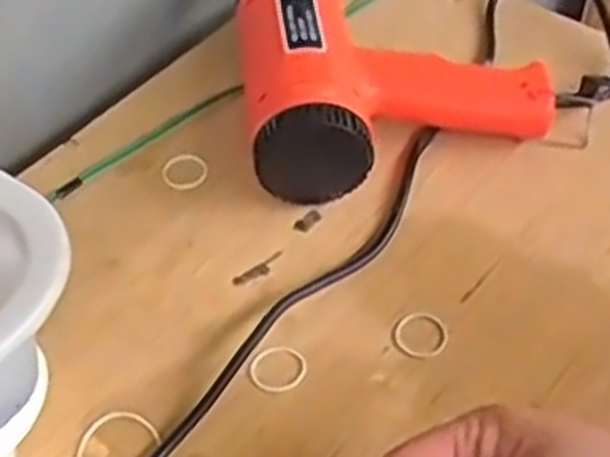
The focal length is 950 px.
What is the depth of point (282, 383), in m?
0.500
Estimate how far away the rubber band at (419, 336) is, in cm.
51.2
